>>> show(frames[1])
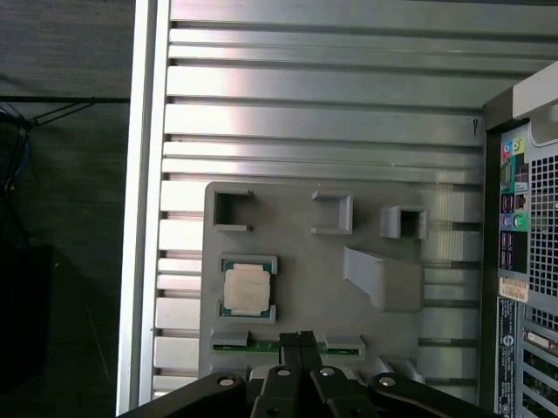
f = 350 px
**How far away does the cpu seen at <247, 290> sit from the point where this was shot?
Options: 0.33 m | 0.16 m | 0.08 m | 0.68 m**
0.33 m

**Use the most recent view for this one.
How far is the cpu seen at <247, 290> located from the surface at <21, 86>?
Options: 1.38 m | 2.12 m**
1.38 m

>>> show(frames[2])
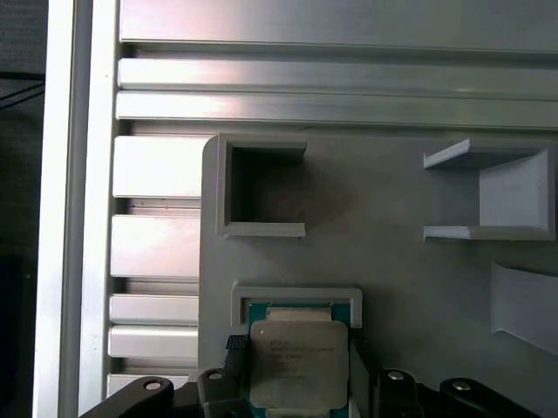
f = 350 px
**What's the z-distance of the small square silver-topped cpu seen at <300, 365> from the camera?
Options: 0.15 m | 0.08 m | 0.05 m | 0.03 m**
0.15 m

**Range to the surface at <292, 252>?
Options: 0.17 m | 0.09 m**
0.17 m

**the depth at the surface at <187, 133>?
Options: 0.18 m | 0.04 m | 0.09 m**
0.18 m

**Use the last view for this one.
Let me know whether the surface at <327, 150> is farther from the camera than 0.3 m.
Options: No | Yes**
No

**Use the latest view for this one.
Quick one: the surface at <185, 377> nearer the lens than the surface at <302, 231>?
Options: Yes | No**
No

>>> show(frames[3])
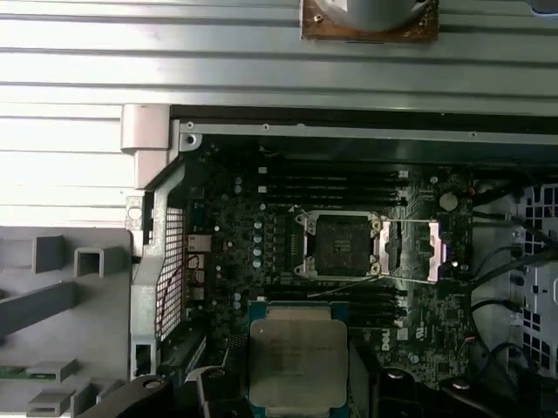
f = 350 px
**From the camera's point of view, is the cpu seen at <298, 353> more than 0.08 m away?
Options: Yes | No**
Yes

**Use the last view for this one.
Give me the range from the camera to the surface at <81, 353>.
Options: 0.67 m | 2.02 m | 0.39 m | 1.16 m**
0.39 m

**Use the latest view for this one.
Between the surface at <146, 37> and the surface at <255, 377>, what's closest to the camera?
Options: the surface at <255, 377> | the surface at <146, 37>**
the surface at <255, 377>

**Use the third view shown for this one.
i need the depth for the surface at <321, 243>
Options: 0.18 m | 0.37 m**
0.37 m

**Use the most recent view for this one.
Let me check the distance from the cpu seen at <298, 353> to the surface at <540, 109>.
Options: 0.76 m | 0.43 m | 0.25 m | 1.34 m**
0.43 m

